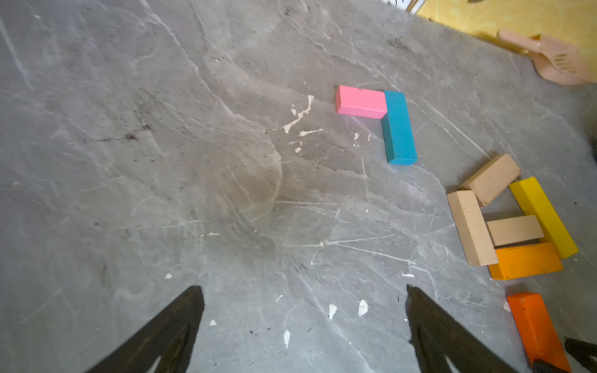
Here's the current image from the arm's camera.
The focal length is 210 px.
[request] Determine the length of the pink block located at (360,102). Roughly is fine.
[reply] 64 millimetres
[request] Next, the distance between the yellow block located at (542,216) and the blue block located at (399,127). Roughly is fine.
[reply] 200 millimetres
